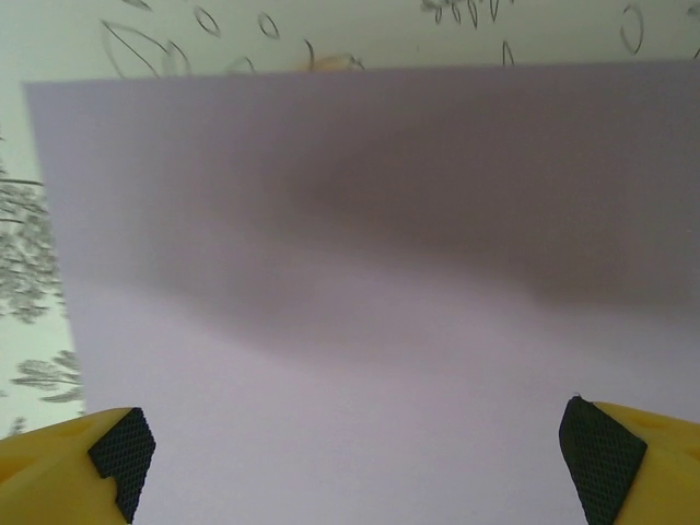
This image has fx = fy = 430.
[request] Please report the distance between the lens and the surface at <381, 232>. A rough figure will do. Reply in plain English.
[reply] Its depth is about 0.12 m.
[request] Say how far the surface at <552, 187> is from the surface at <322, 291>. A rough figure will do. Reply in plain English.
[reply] Around 0.07 m.
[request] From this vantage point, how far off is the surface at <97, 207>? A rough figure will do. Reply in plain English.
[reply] Roughly 0.12 m.
